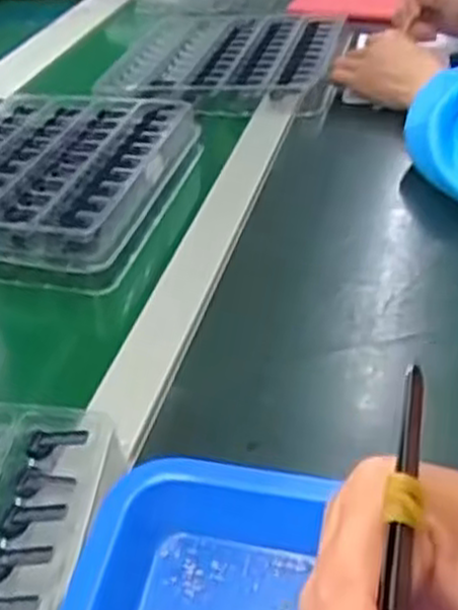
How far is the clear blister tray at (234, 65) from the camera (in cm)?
95.5
